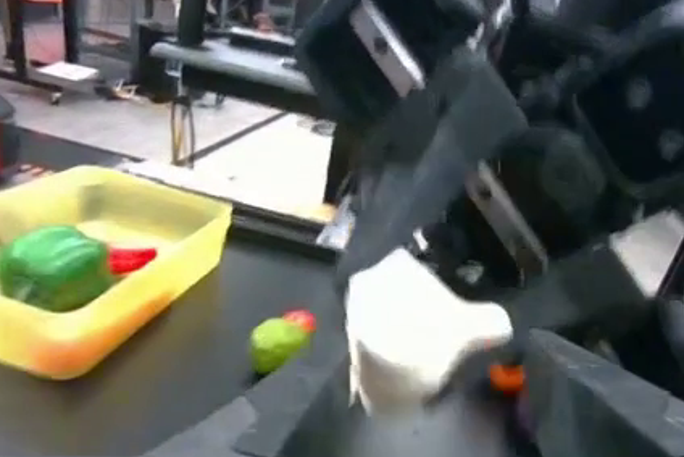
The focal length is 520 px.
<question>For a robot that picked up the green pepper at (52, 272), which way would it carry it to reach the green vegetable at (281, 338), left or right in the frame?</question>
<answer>right</answer>
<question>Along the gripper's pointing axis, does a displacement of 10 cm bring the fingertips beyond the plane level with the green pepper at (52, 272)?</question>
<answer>no</answer>
